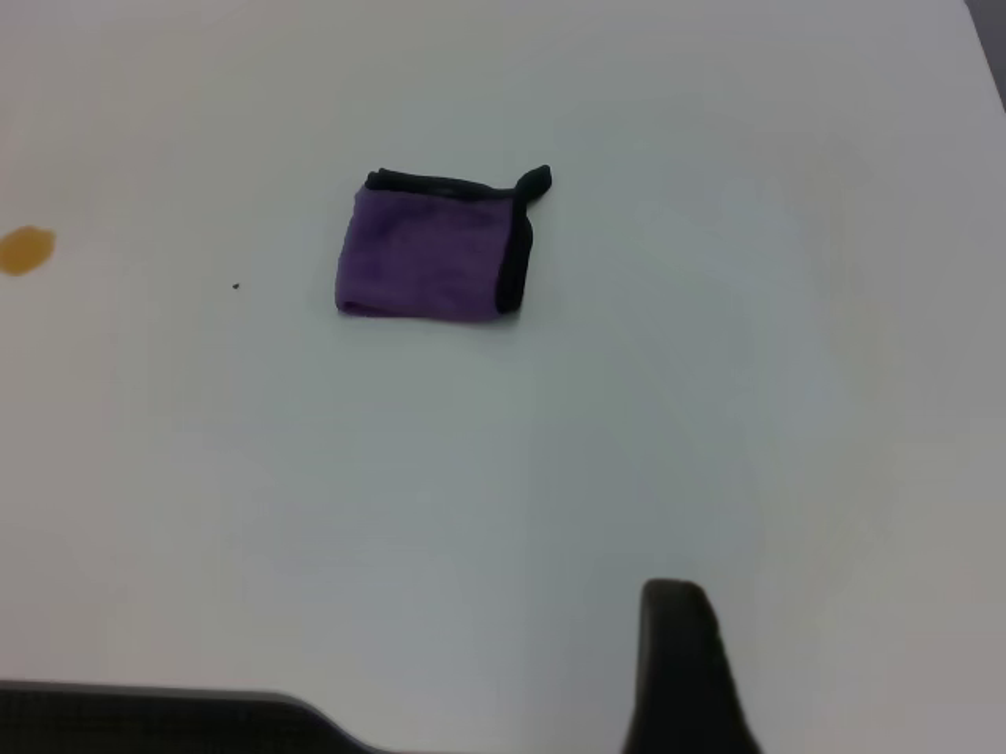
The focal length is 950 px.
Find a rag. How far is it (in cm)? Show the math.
Position in the image: (429, 250)
Edges: (343, 244), (532, 244)
Span in the image = 532 − 343 = 189 px
Physical span ≈ 11.5 cm
Depth = focal length × physical span ÷ span in the image = 950 × 11.5 ÷ 189 = 57.8 cm
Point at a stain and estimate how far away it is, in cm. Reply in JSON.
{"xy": [27, 247], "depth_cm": 60.0}
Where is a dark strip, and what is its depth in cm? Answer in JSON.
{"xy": [157, 713], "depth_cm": 44.9}
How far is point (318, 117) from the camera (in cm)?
66.0
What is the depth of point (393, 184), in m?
0.60
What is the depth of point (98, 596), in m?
0.48
